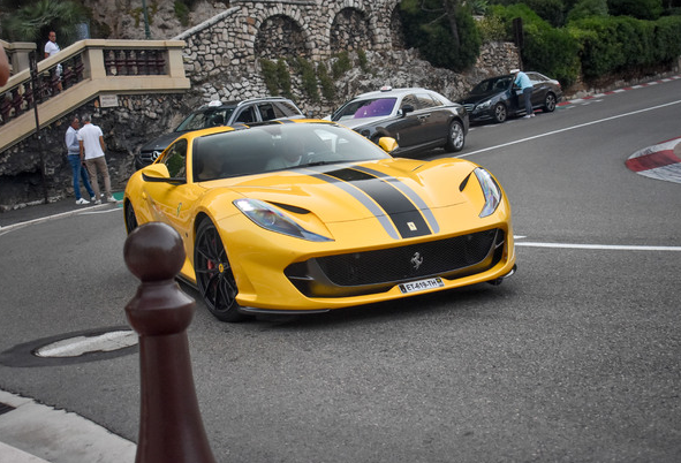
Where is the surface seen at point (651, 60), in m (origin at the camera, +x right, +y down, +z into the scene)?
(15.38, -8.46, 45.17)

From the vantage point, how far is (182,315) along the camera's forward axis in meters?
2.30

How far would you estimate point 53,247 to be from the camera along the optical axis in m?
12.2

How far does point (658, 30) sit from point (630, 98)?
16.3 meters

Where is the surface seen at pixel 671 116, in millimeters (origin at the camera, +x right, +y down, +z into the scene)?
(8179, -2835, 22591)

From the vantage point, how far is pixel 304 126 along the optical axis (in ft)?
25.6

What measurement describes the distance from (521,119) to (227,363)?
24899 mm

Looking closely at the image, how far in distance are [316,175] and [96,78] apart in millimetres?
18425

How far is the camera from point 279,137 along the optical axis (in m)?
7.50

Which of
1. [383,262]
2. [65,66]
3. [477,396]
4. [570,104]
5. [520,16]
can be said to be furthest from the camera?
[520,16]

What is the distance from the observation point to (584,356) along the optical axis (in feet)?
14.8

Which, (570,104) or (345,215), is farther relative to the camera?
(570,104)

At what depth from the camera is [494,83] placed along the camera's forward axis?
2987 cm

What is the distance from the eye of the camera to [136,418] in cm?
430

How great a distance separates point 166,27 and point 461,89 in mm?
11995

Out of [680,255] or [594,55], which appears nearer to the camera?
[680,255]

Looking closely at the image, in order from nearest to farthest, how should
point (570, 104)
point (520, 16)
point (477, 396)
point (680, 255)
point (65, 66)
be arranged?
point (477, 396) < point (680, 255) < point (65, 66) < point (570, 104) < point (520, 16)

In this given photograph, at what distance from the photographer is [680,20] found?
159ft

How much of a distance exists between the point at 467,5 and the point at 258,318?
32.7 m

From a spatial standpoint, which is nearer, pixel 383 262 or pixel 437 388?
pixel 437 388

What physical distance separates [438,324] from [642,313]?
1175 millimetres

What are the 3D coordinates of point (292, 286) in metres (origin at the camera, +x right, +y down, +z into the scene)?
(-0.30, 0.34, 5.59)

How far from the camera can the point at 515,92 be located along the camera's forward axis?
2901 centimetres
